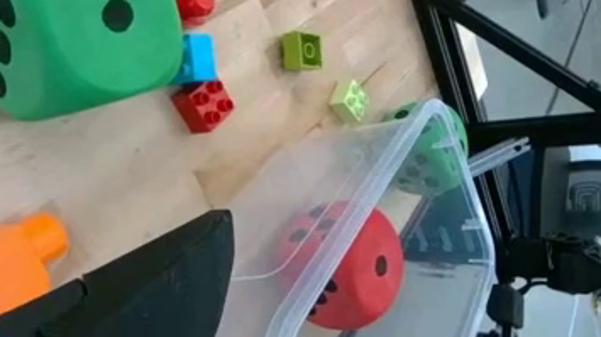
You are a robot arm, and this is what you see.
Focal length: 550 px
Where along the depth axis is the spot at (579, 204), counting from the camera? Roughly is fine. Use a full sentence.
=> The range from the camera to the spot at (579, 204) is 227 cm.
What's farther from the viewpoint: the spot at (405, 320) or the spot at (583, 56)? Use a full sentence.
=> Comparing the spot at (405, 320) with the spot at (583, 56), the object at greater depth is the spot at (583, 56).
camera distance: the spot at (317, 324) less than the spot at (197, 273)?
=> No
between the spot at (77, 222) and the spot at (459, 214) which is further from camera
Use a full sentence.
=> For the spot at (77, 222) versus the spot at (459, 214), the deeper object is the spot at (459, 214).
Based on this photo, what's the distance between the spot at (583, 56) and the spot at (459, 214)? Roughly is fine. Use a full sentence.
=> The distance of the spot at (583, 56) from the spot at (459, 214) is about 480 cm.
